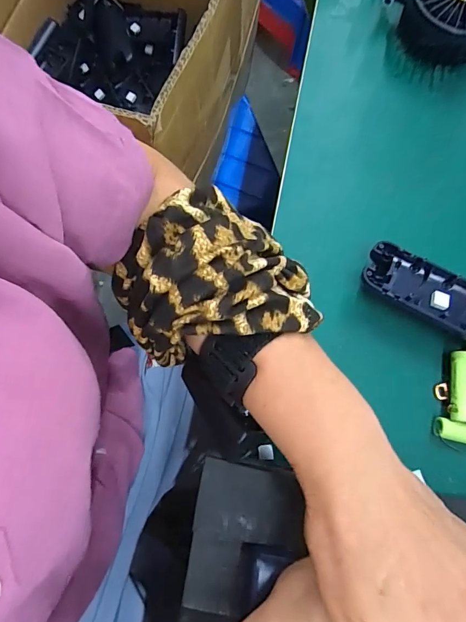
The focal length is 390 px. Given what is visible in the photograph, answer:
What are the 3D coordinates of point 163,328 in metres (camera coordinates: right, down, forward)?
(-0.039, 0.010, 0.218)

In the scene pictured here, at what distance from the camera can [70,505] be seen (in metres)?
0.201

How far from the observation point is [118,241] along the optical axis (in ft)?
0.745

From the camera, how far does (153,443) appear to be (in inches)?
18.05

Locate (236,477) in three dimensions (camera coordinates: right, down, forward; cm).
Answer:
(0.1, 10.8, 25.8)

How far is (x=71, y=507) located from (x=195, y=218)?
16.8cm

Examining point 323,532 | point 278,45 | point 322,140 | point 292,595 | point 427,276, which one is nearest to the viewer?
point 323,532

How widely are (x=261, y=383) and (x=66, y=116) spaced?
0.522 ft

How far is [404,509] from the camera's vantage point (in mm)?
187

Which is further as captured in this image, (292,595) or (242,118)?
(242,118)

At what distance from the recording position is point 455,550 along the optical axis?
0.610 feet

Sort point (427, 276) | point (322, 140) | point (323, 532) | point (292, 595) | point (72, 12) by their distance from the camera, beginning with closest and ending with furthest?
point (323, 532), point (292, 595), point (427, 276), point (322, 140), point (72, 12)

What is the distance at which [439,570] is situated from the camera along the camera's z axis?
17.8 centimetres

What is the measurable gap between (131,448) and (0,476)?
25.1 centimetres

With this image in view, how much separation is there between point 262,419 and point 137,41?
56.3 centimetres

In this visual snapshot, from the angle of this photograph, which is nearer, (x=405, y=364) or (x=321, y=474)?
(x=321, y=474)

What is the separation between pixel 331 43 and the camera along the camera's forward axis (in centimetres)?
36.6

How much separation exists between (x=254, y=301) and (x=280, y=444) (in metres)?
0.075

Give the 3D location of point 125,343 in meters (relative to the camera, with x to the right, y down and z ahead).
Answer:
(-0.117, 0.035, 0.418)

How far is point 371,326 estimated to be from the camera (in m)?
0.315

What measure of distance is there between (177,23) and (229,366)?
1.682ft

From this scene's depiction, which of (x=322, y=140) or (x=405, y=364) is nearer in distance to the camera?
(x=405, y=364)

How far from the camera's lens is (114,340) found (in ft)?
1.380
